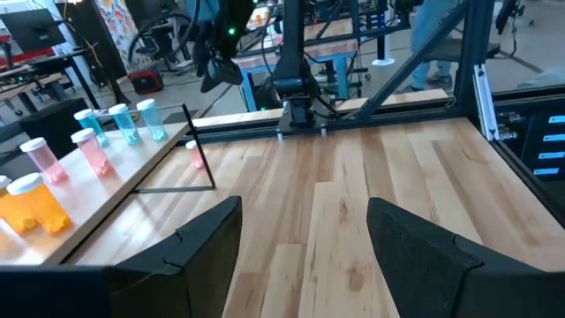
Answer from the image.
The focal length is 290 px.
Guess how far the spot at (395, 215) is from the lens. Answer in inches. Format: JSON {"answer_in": 3.5}
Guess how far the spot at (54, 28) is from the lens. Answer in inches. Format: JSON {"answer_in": 139.4}
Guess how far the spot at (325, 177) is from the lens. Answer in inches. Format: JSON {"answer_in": 21.0}
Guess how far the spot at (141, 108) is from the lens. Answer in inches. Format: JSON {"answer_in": 17.0}
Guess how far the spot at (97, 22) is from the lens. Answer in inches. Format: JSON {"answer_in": 163.0}
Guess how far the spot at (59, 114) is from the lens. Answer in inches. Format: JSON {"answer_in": 109.5}
